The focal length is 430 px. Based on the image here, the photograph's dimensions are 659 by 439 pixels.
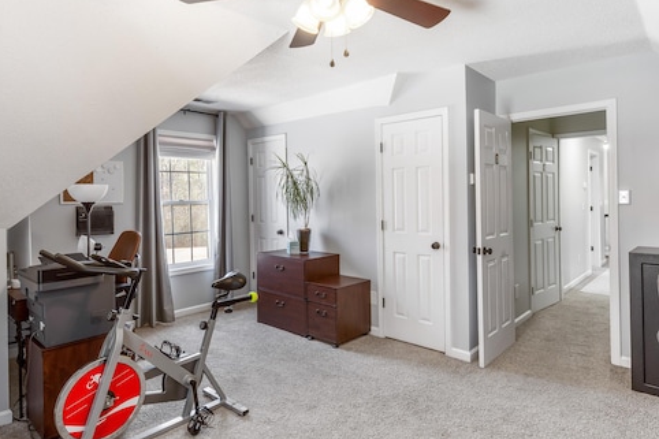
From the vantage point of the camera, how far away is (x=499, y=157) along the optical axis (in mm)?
3570

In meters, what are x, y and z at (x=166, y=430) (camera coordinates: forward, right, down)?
(2.43, -0.92, 1.18)

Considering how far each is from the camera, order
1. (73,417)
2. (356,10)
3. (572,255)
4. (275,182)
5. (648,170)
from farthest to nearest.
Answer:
(572,255), (275,182), (648,170), (73,417), (356,10)

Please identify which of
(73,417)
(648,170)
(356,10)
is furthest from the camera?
(648,170)

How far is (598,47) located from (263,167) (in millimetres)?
3412

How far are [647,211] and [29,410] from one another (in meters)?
4.21

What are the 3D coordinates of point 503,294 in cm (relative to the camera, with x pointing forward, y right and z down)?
(368, 145, 62)

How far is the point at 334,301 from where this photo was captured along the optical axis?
12.3 ft

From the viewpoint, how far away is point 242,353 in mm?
3597

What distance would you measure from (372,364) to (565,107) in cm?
252

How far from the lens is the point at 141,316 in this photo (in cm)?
426

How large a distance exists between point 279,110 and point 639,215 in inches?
132

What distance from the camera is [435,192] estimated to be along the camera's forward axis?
3.58 metres

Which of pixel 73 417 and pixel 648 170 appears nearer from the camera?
pixel 73 417

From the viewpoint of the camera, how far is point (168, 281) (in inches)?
173

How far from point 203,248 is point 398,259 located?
240cm

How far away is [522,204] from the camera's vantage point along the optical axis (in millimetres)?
4596

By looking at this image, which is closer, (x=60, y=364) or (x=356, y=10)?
(x=356, y=10)

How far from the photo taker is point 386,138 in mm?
3866

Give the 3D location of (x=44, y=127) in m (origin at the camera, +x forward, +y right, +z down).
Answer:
(2.07, -1.45, -0.47)

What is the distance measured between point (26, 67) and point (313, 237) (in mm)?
3173

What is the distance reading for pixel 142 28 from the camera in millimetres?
1938

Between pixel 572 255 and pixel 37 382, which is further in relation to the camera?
pixel 572 255
